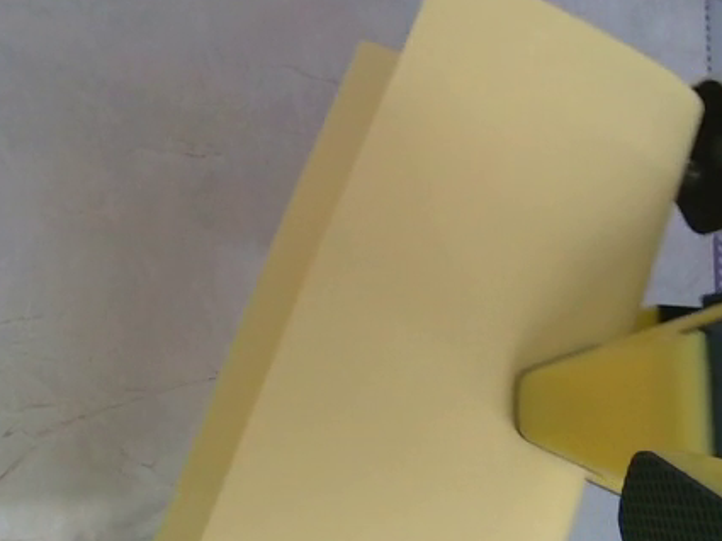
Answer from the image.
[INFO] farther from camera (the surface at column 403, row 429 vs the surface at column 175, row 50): The surface at column 175, row 50.
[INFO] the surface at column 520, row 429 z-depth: 158 millimetres.
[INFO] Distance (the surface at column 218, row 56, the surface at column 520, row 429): 171 millimetres.
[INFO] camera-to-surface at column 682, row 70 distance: 658 millimetres.
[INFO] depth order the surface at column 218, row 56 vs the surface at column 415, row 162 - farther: The surface at column 218, row 56.
